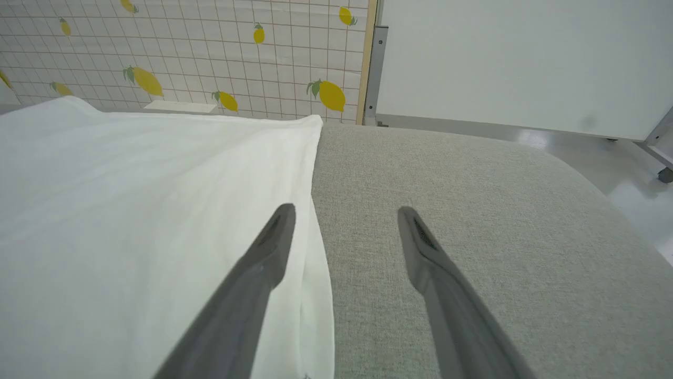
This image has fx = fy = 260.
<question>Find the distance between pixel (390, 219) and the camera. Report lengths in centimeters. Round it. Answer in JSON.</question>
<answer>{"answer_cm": 20}</answer>
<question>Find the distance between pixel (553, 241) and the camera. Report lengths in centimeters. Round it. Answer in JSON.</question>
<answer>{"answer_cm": 20}</answer>
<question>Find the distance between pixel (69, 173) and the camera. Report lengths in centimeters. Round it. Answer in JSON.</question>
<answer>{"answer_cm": 21}</answer>
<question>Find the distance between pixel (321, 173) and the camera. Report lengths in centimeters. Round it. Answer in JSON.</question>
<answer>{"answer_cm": 24}</answer>
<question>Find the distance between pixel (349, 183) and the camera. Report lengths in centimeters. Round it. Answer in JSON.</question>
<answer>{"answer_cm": 23}</answer>
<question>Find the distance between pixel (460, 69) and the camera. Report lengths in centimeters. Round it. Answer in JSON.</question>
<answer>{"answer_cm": 87}</answer>
